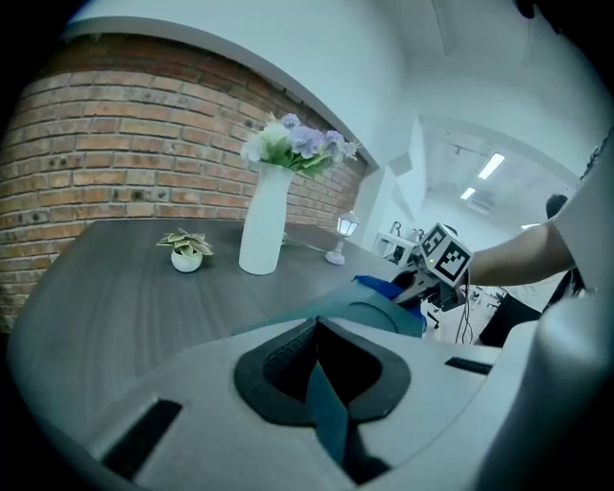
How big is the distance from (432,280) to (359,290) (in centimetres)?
13.0

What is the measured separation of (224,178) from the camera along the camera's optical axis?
53.2 centimetres

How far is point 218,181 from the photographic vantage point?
51.7 cm

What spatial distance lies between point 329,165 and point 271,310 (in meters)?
0.292

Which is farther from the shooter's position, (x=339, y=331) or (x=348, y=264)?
(x=348, y=264)

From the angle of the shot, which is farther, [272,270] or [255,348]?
[272,270]

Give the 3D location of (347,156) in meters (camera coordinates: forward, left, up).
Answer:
(0.233, -0.068, 0.161)

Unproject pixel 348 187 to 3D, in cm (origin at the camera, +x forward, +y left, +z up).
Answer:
(118.2, -33.6, 50.7)

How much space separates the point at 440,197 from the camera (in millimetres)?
4058

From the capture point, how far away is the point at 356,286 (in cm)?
25.4

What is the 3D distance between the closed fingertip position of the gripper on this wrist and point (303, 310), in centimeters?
6.0

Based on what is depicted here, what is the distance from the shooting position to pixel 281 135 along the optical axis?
0.202 meters

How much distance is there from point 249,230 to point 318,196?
2.527 feet

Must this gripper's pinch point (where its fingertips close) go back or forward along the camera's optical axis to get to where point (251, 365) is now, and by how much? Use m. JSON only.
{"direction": "back", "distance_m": 0.062}

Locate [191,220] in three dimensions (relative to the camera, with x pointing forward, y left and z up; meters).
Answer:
(0.482, 0.474, 0.104)

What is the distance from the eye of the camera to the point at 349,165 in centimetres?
106.8

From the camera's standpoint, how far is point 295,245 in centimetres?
55.3

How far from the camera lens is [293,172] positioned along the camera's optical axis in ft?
0.879

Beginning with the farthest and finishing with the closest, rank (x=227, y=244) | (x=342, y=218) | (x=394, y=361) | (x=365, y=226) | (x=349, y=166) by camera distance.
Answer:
(x=365, y=226) > (x=349, y=166) > (x=342, y=218) > (x=227, y=244) > (x=394, y=361)

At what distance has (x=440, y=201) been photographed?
4.080 meters

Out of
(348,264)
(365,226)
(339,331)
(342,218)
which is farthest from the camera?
(365,226)

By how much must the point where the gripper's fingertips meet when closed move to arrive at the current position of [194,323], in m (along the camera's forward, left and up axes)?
(0.047, 0.170, -0.056)

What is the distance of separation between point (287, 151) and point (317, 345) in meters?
0.276

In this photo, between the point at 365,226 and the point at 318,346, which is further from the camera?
the point at 365,226

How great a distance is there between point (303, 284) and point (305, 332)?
0.254m

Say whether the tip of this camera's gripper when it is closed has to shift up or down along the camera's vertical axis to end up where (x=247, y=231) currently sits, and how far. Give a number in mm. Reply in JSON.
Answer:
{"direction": "up", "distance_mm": 84}

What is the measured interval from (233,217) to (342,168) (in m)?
0.852
